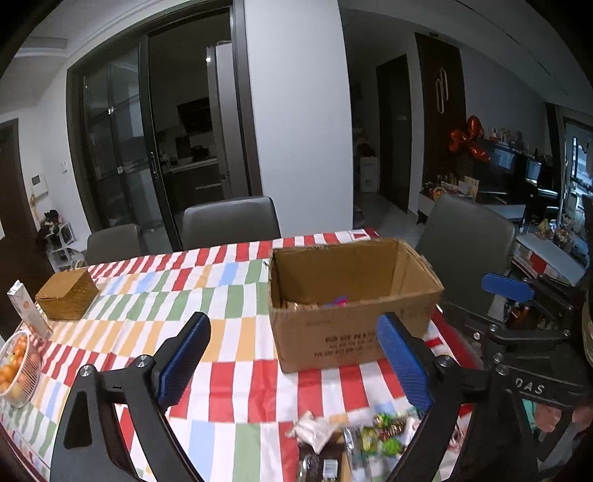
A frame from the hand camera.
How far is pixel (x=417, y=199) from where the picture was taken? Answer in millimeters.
2366
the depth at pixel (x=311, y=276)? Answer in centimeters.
39.8
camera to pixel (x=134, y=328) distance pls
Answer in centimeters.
41.7
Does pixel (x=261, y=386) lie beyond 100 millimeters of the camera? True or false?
true
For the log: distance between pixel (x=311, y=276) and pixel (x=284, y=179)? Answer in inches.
43.5
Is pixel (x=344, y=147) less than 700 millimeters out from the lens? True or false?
false
